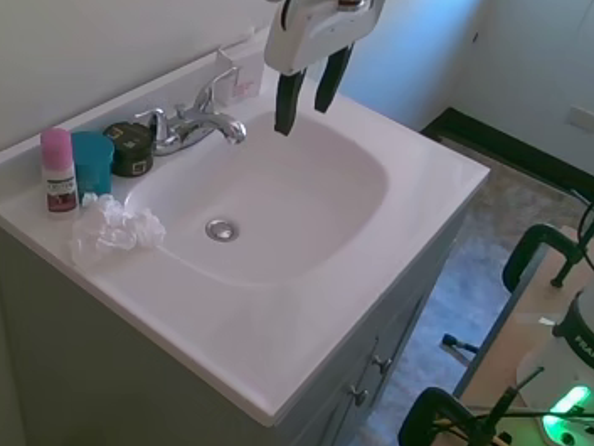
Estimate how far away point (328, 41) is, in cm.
73.0
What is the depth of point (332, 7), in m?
0.694
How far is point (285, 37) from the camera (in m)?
0.672
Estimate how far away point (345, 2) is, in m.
0.702
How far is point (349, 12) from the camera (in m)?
0.741
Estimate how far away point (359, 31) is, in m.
0.783
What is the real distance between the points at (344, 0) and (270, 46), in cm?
9.6
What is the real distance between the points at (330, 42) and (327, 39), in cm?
1.2
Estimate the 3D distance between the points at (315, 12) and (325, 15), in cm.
2.7
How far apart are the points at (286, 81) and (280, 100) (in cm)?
2.9
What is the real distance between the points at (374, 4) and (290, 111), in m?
0.165
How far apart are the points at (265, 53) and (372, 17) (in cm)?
18.2
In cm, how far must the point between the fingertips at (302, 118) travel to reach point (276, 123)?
4.9
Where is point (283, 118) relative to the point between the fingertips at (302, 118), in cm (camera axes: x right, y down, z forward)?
-2.6, 0.8, -4.7
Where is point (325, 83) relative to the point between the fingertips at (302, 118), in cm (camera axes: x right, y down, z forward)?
3.0, -4.5, 0.4
